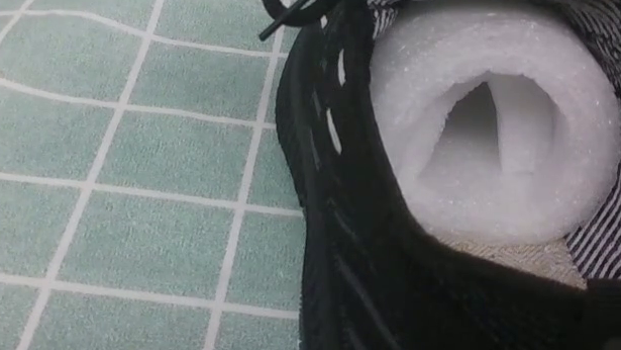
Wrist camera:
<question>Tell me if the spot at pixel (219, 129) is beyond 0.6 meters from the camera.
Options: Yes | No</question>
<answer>No</answer>
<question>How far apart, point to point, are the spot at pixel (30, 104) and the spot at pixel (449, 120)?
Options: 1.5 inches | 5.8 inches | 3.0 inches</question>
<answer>5.8 inches</answer>
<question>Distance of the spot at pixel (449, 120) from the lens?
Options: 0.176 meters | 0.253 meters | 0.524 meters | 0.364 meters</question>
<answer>0.253 meters</answer>
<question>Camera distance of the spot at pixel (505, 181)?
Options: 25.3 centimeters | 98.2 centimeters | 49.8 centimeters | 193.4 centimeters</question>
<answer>25.3 centimeters</answer>
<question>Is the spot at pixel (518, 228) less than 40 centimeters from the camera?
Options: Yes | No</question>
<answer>Yes</answer>
